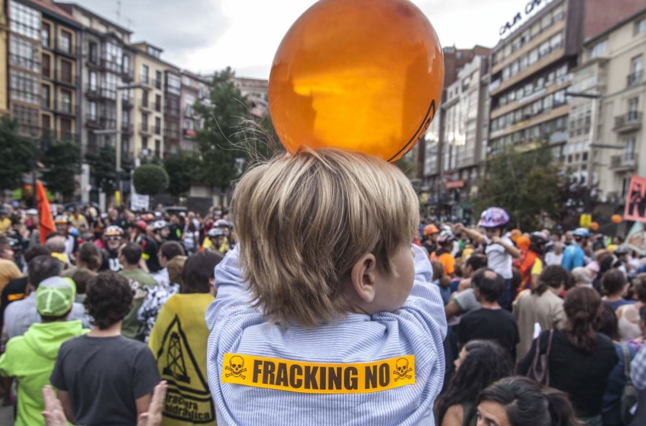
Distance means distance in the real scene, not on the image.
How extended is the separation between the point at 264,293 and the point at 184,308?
7.35 ft

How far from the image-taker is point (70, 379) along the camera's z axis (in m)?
2.63

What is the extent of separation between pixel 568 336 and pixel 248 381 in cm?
307

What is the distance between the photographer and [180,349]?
9.84ft

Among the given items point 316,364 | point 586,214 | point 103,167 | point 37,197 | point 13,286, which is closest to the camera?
point 316,364

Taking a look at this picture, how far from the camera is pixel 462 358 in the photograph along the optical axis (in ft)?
8.71

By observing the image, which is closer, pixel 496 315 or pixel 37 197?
pixel 496 315

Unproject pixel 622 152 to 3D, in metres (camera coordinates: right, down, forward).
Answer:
(22.49, -4.49, 34.66)

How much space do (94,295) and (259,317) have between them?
203 cm

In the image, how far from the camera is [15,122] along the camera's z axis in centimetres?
3667

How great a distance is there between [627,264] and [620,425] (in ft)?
22.3

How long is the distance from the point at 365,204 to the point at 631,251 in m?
12.1

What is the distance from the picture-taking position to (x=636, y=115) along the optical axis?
1315 inches

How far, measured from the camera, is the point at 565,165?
38.7m

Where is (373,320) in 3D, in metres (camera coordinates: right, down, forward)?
(0.11, 0.24, 1.03)

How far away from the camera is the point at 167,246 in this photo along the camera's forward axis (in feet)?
20.2

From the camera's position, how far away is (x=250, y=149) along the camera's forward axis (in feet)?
4.25

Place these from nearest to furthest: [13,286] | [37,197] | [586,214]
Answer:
[13,286] → [37,197] → [586,214]

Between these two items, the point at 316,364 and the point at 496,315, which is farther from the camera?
the point at 496,315

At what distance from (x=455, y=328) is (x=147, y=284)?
10.3ft

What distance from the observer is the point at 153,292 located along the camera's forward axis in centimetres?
432

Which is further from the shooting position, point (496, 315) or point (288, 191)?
point (496, 315)

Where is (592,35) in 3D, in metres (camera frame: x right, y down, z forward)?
(22.38, -14.68, 38.88)
